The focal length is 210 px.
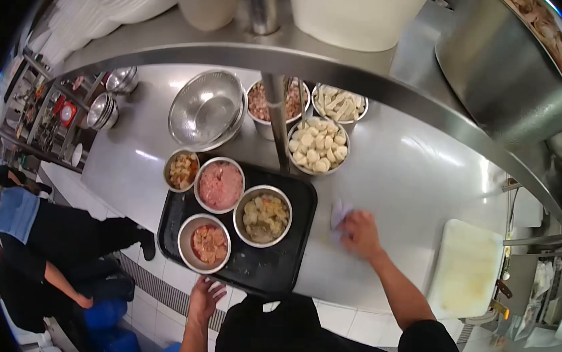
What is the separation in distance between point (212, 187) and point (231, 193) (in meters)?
0.059

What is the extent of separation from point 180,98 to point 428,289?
0.973 metres

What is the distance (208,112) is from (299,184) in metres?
0.353

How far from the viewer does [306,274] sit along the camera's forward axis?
0.568 m

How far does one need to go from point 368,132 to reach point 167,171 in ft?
2.101

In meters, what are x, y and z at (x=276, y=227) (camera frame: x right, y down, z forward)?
(-0.012, 0.126, 0.500)

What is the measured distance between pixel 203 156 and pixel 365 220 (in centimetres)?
48.6

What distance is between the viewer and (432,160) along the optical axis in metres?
0.545

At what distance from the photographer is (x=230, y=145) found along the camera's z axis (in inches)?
24.54

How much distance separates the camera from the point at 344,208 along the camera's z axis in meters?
0.535

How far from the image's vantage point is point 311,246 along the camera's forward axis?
542 millimetres

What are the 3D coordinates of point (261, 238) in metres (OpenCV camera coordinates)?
(-0.050, 0.155, 0.502)

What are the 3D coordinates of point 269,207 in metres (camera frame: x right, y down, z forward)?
(-0.028, 0.080, 0.517)

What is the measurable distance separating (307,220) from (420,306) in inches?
14.85

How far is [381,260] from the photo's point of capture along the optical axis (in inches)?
17.03

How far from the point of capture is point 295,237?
21.33 inches

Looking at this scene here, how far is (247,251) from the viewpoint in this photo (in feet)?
1.794

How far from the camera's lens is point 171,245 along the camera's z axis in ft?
1.831
